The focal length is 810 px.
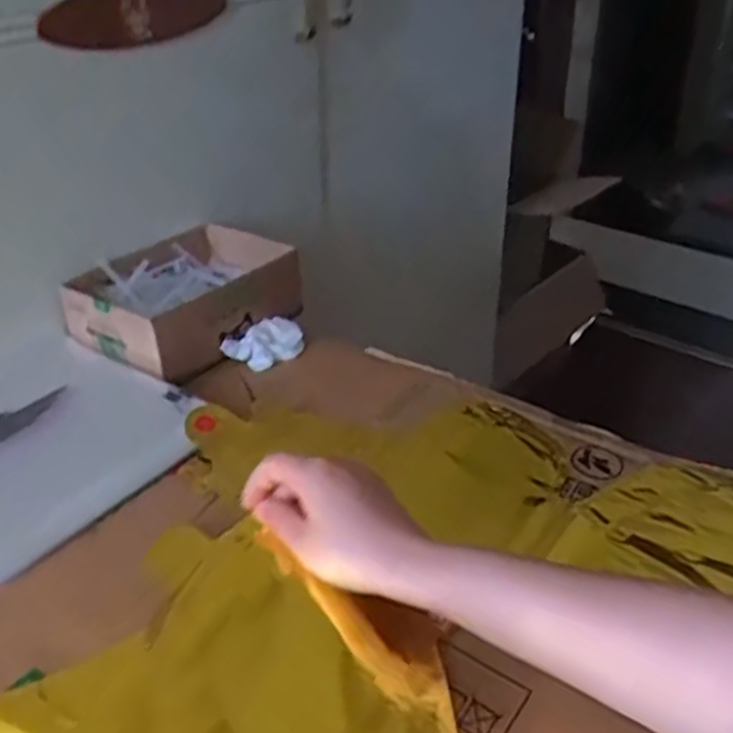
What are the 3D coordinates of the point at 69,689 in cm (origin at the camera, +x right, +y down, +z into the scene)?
(-15.9, 17.2, 43.5)

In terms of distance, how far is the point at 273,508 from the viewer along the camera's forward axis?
478mm

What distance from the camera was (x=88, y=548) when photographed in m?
0.54

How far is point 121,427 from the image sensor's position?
25.39 inches

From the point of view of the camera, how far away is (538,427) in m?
0.66

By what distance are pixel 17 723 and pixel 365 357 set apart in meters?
0.41

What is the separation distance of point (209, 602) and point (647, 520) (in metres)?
0.29

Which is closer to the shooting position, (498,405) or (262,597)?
(262,597)

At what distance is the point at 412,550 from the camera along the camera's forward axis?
417 millimetres

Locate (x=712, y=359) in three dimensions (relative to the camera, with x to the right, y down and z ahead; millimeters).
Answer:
(1056, -22, 2479)

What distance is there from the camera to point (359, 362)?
2.390 ft

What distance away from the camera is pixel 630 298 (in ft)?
8.76

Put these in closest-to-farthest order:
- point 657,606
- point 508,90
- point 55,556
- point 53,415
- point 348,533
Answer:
point 657,606 < point 348,533 < point 55,556 < point 53,415 < point 508,90

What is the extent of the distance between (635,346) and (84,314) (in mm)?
2014

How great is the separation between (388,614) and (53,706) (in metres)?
0.18

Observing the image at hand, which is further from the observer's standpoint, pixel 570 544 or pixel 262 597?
pixel 570 544

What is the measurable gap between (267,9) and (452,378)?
47.0 centimetres

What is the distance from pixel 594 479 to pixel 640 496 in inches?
1.54

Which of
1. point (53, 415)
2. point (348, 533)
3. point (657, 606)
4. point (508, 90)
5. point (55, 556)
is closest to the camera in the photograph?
point (657, 606)

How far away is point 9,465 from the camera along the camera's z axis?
25.24 inches

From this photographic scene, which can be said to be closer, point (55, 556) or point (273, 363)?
point (55, 556)

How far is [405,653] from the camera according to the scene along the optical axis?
0.46 m

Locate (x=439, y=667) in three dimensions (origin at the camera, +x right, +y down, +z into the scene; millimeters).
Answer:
(40, 166, 451)
